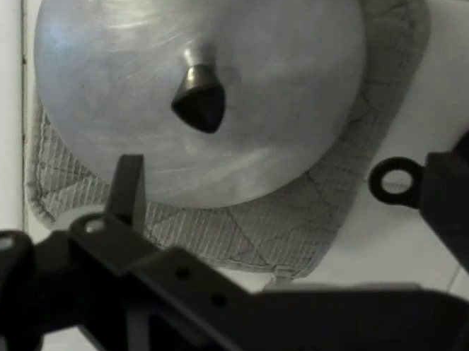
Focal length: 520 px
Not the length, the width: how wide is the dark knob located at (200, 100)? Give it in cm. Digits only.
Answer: 2
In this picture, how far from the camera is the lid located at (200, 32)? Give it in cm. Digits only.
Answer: 22
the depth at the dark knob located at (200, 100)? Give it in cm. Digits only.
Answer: 20
